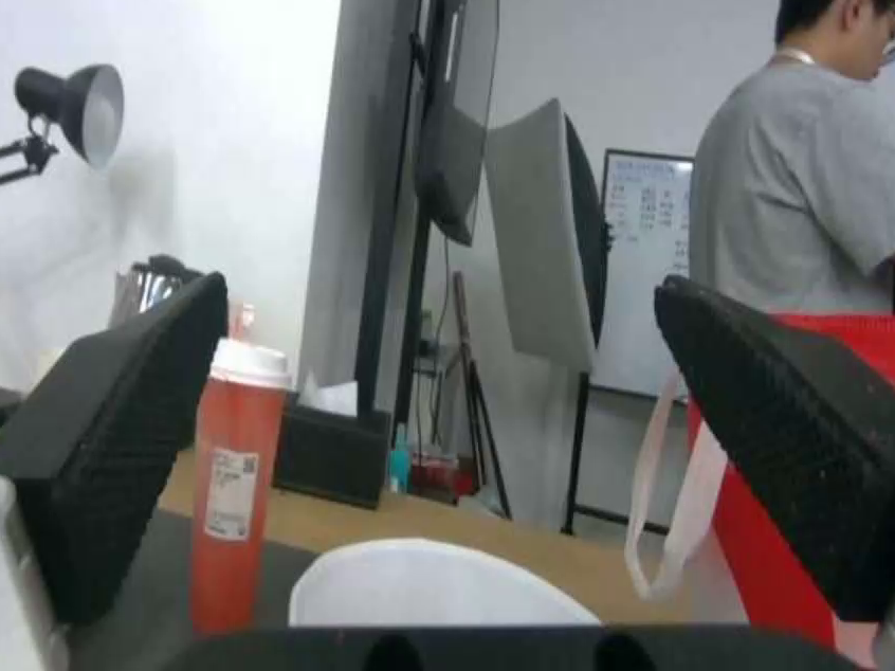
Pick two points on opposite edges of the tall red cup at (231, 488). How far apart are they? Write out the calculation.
True span ≈ 6.0 cm
Opposite edges: (197, 483), (266, 494)
Span in the image = √((266 - 197)² + (494 - 483)²) = 70 px
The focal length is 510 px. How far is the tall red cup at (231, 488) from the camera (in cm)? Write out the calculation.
Depth = focal length × true span / span in the image = 510 × 6.0 / 70 = 43.7 cm
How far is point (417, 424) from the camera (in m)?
2.080
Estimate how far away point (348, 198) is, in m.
1.070
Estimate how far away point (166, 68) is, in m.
0.975
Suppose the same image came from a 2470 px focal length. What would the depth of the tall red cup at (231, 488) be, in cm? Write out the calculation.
Depth = focal length × true span / span in the image = 2470 × 6.0 / 70 = 211.7 cm
